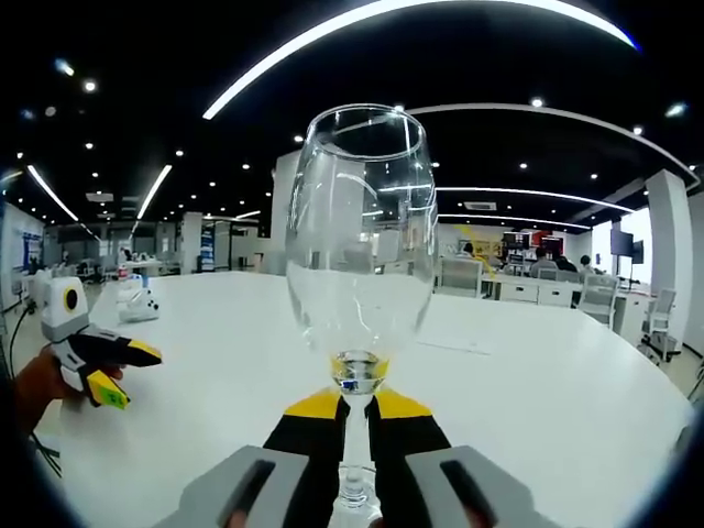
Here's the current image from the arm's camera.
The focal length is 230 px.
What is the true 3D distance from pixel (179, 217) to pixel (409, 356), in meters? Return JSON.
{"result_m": 6.581}
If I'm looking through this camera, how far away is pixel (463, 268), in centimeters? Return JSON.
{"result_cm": 194.1}
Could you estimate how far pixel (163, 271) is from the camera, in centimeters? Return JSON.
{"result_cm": 445.0}
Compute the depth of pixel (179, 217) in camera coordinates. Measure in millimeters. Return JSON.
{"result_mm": 4661}
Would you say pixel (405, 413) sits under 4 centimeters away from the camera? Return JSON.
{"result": false}
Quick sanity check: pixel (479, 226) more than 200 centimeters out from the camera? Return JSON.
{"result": true}
